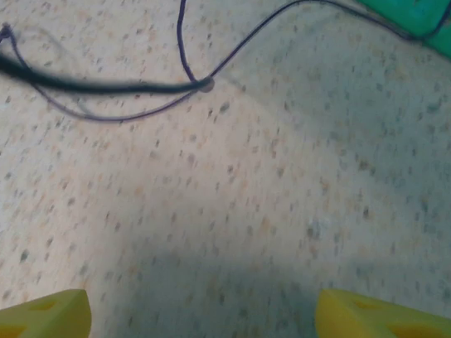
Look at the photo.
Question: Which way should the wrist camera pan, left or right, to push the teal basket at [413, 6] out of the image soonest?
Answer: left

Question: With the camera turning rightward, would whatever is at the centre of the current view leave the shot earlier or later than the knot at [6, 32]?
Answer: later

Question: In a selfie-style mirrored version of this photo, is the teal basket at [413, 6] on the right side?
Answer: no

